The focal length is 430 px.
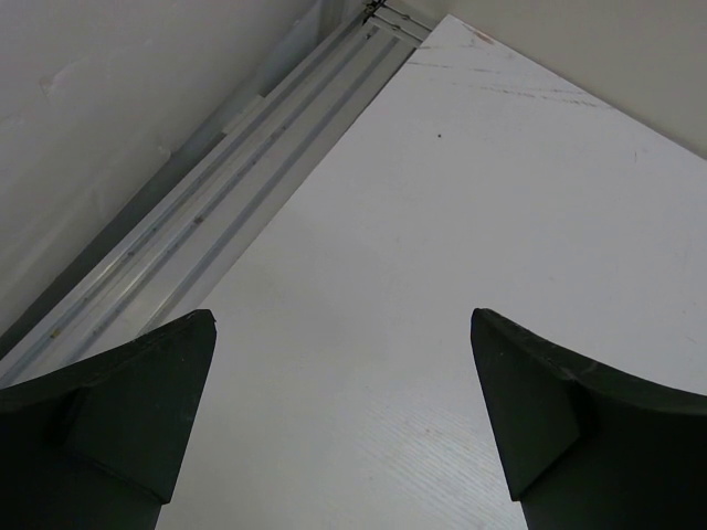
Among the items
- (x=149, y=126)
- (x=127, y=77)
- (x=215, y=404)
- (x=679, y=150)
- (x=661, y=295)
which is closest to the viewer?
(x=215, y=404)

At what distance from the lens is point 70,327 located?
1.066 feet

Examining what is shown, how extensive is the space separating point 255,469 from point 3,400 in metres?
0.24

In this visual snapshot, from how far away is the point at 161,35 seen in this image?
338mm

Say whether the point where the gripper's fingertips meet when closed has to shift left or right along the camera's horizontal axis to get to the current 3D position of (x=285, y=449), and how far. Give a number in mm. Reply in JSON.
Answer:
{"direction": "left", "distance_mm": 43}

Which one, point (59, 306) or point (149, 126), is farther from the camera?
point (149, 126)

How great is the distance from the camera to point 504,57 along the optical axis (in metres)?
0.55

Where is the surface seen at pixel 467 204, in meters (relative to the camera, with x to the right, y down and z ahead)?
(0.110, -0.066, 0.427)

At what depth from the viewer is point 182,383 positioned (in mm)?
125

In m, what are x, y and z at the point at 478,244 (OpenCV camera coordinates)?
(0.116, -0.025, 0.409)

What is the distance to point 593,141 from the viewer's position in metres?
0.51

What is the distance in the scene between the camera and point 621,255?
0.44 meters

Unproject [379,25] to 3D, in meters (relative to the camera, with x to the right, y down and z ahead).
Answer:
(0.029, -0.314, 0.550)

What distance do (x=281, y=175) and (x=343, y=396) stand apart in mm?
216

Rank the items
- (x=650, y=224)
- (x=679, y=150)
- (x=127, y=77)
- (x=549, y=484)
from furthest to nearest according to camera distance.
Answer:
(x=679, y=150) → (x=650, y=224) → (x=127, y=77) → (x=549, y=484)

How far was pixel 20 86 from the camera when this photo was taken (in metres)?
0.25

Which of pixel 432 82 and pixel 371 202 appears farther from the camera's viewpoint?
pixel 432 82

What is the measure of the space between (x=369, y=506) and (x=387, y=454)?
0.04m

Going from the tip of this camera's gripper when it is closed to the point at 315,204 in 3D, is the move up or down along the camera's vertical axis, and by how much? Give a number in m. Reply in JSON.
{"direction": "up", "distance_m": 0.076}

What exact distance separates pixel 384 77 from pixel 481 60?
0.13 meters

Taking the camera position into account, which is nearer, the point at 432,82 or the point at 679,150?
the point at 432,82

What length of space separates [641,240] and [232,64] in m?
0.48

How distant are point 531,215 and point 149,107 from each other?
14.71 inches

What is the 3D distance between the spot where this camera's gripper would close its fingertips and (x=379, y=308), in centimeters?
21.1

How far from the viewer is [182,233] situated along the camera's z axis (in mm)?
373

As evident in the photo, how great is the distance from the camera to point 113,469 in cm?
8.9

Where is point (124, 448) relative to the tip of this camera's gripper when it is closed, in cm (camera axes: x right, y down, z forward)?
(-4.5, 2.3, -5.6)
